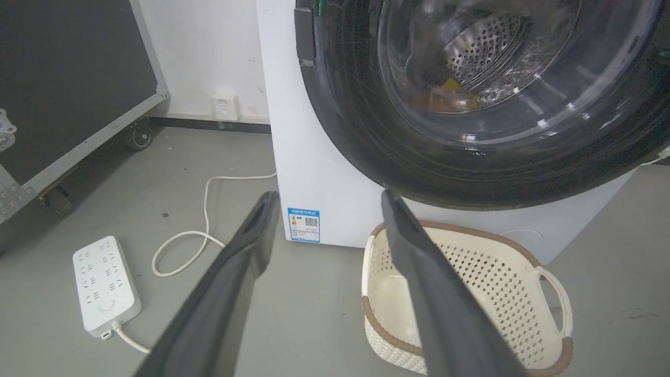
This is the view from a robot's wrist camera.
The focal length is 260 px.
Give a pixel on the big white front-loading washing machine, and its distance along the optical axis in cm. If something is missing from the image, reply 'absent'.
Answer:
x=335, y=220, 54.5 centimetres
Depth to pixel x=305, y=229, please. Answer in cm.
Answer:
57.4 centimetres.
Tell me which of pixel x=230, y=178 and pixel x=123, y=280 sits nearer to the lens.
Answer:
Pixel x=123, y=280.
